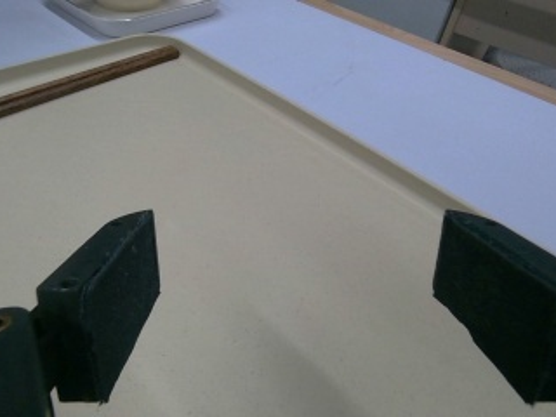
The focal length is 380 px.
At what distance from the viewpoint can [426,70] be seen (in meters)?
0.368

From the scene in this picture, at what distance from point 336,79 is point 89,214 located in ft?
0.779

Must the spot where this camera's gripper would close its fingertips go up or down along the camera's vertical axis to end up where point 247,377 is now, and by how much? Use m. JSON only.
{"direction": "down", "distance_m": 0.060}

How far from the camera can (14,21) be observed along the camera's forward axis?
0.353 m

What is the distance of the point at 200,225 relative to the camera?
19.9cm

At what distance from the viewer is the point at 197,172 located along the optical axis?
0.227 metres

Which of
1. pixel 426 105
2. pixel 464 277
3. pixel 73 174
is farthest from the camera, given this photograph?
pixel 426 105

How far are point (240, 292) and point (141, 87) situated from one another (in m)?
0.196

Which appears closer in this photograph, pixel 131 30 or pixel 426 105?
pixel 426 105

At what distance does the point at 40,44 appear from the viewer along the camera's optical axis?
32.4cm

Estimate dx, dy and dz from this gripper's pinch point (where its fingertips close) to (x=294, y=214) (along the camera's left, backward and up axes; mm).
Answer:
(-4, -99, 3)

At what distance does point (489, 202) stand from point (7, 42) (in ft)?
1.329

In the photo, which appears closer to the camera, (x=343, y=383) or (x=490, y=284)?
(x=490, y=284)

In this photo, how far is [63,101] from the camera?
263 mm

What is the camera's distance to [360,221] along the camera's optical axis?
0.213 metres

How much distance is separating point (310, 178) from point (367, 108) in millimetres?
108

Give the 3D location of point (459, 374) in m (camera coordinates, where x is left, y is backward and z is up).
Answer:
(-0.075, -0.158, -0.069)

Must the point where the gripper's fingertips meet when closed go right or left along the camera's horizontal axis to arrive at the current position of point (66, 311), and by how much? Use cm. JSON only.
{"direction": "left", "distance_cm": 4.0}

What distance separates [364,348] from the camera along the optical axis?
0.162m

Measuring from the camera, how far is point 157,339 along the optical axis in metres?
0.153

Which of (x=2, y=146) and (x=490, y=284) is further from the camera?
(x=2, y=146)

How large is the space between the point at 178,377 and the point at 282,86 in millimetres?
245

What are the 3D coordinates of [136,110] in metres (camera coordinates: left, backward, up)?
(0.101, -0.265, 0.070)

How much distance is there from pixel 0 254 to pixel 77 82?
15.4 centimetres

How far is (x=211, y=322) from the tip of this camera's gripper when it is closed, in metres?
0.073

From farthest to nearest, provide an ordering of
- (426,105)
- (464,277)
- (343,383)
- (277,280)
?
(426,105)
(277,280)
(343,383)
(464,277)

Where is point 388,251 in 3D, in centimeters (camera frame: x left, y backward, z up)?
(-5.8, -20.1, -2.2)
